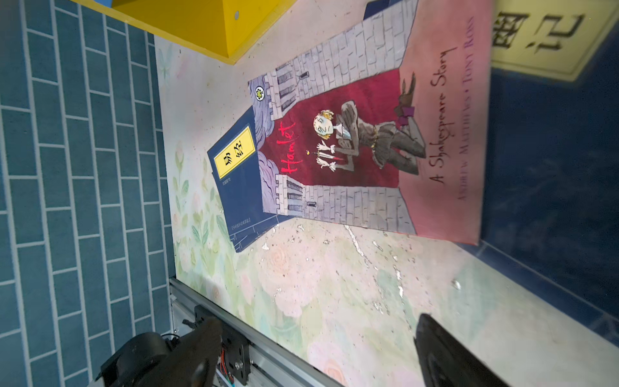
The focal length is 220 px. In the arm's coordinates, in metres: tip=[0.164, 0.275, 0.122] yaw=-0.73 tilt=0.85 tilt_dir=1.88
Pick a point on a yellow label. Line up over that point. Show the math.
Yellow label: pixel (239, 149)
Going straight down, the gripper lands at: (408, 263)
Offset right in the image ≈ -0.198 m
Offset up in the image ≈ 0.099 m
Image right, in the arm's axes = (cos(yaw), sin(yaw)) = (cos(-0.73), sin(-0.73)) = (0.745, -0.667)
Image up, in the arm's axes = (-sin(yaw), cos(yaw)) = (0.667, 0.745)
Move = offset right × image right + offset up × image up = -0.198 × (0.745, -0.667) + 0.099 × (0.667, 0.745) = (-0.081, 0.206) m
Target = tip + move = (0.164, 0.275) + (-0.081, 0.206) = (0.083, 0.481) m
Distance to move = √((-0.081)² + 0.206²) = 0.221 m
Lined up before the move (within 0.02 m)? 0.221 ≥ 0.02, so no
